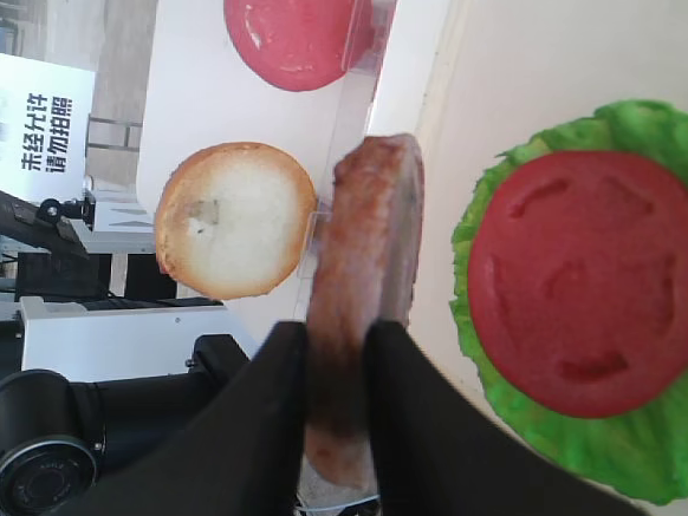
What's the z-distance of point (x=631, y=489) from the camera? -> ~17.7 centimetres
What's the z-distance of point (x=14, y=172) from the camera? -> ~255.2 centimetres
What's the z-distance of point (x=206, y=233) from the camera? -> ~31.8 centimetres
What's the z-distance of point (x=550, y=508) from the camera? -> ~5.8 centimetres
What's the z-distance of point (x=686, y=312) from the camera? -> ~15.9 centimetres
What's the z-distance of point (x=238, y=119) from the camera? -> ~46.3 centimetres
